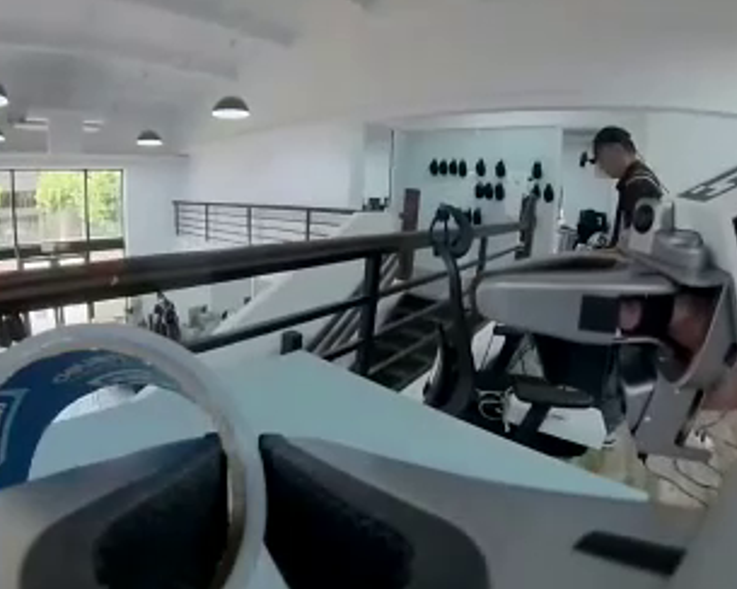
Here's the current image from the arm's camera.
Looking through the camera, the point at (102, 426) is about 51.3 centimetres away.
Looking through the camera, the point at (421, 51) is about 397.8 centimetres away.
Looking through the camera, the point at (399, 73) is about 417.4 centimetres away.
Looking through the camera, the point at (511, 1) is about 338.5 centimetres away.
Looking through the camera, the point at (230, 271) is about 82.4 centimetres away.
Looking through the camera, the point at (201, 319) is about 715.9 centimetres away.
